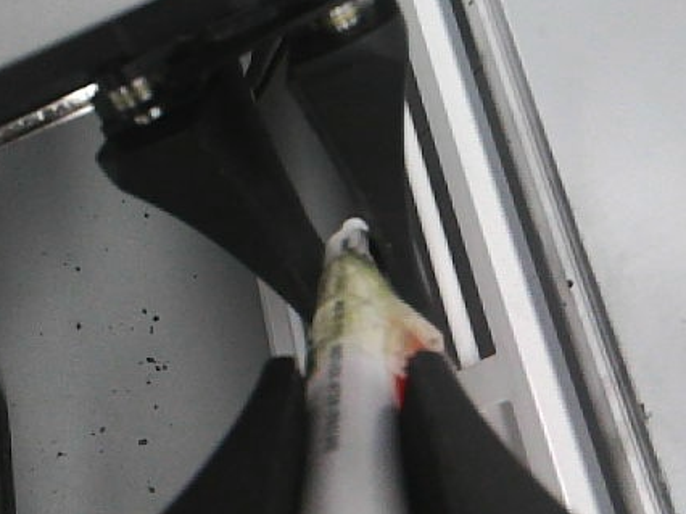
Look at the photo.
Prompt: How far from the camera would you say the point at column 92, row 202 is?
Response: 112 cm

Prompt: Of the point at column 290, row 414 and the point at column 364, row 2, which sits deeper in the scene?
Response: the point at column 364, row 2

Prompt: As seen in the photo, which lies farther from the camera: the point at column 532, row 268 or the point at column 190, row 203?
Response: the point at column 532, row 268

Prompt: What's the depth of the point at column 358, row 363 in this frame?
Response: 12 cm

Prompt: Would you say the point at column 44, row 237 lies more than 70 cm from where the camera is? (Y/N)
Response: Y

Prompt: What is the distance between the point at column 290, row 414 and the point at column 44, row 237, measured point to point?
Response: 107 cm

